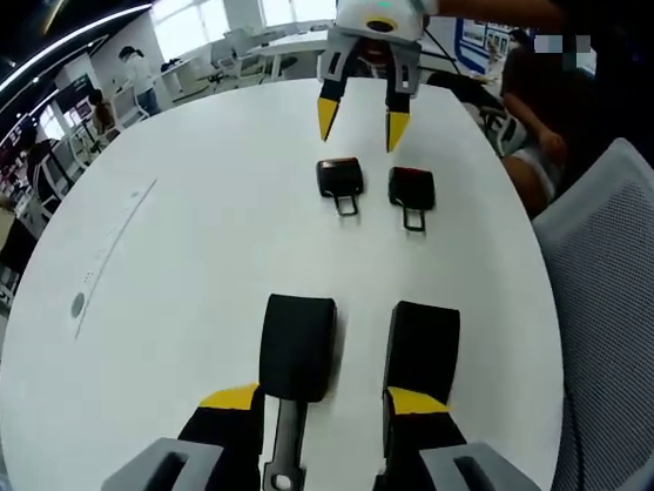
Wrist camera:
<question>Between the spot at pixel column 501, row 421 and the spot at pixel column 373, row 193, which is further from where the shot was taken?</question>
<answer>the spot at pixel column 373, row 193</answer>
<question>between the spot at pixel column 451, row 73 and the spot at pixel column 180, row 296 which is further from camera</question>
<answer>the spot at pixel column 451, row 73</answer>
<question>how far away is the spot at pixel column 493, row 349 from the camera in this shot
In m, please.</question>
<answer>approx. 0.167 m</answer>
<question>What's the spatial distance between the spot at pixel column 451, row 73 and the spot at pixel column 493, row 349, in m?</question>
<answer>approx. 1.929 m</answer>
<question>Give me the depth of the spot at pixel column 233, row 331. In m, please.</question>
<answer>approx. 0.196 m</answer>
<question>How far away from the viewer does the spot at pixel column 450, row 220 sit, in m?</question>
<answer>approx. 0.251 m</answer>
